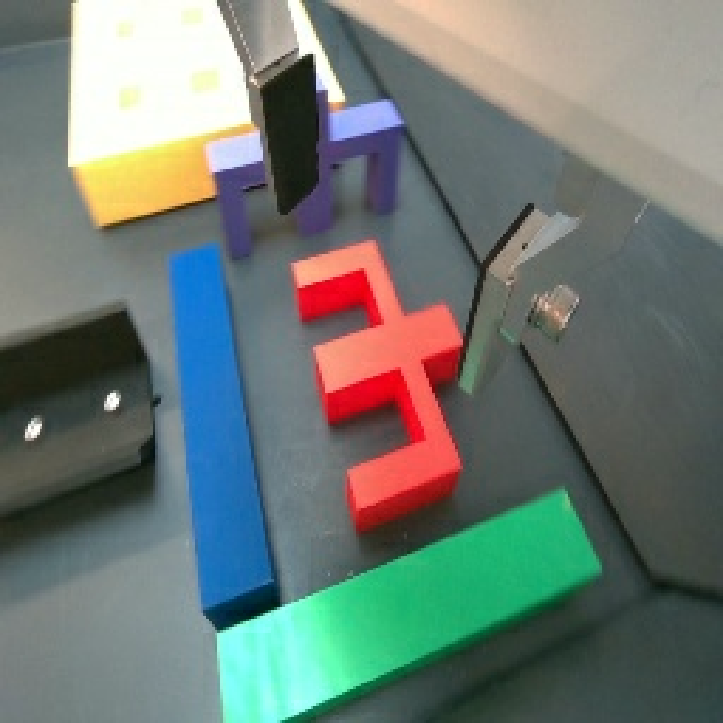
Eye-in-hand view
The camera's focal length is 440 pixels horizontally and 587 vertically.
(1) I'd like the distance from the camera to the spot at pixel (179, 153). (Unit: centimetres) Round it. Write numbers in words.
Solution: Thirty-eight centimetres.
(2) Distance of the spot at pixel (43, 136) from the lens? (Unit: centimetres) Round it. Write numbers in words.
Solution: Forty-five centimetres.
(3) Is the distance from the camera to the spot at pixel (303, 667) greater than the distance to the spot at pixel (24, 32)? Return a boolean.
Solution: False
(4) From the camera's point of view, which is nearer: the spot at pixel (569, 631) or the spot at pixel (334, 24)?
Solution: The spot at pixel (569, 631).
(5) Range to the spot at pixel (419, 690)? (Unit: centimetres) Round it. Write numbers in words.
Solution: Twenty-four centimetres.
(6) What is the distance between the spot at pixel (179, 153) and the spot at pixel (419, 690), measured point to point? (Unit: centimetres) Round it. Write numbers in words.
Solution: Thirty-six centimetres.
